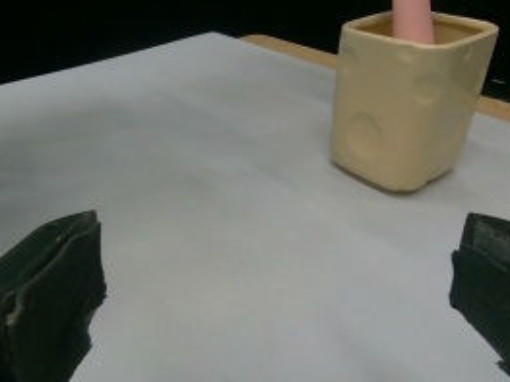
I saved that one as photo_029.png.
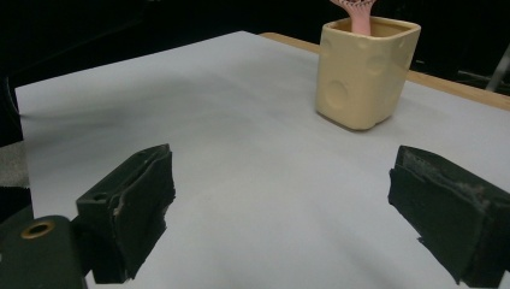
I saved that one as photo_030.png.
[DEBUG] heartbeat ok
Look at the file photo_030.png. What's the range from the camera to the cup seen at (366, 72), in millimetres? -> 261
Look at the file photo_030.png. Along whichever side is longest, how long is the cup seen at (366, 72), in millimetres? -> 137
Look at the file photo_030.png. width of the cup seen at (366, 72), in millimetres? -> 96
